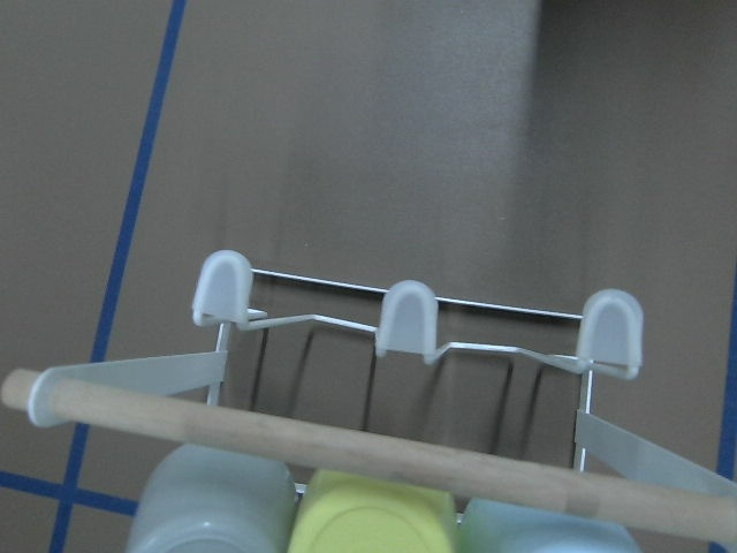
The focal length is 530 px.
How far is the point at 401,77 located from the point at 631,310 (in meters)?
0.244

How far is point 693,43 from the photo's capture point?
0.348 m

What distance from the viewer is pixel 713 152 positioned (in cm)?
33.8

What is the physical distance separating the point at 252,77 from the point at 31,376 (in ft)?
0.851

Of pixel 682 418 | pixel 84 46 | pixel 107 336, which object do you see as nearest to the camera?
pixel 682 418

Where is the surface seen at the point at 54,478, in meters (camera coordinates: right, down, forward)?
(-0.208, 0.135, 0.350)

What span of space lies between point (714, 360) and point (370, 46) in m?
0.299

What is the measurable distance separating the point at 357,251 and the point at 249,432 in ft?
0.641

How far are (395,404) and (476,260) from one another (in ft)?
0.345

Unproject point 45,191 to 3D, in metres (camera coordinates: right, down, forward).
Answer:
(-0.229, -0.059, 0.375)

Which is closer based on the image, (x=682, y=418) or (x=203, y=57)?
(x=682, y=418)

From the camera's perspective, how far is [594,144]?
346 millimetres

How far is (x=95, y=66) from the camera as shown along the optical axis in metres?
0.384

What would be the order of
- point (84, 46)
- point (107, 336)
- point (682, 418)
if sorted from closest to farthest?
point (682, 418) < point (107, 336) < point (84, 46)

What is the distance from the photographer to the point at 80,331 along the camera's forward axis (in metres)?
0.361

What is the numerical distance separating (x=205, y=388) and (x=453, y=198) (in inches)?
8.02

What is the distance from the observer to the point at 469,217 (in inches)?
13.66

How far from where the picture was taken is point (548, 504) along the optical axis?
159mm

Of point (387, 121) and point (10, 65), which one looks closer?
point (387, 121)

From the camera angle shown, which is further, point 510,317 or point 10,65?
point 10,65

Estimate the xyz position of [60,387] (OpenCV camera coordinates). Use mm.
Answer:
(-103, 38, 178)

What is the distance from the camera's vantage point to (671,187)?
0.338 metres

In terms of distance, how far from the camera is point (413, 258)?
347 millimetres
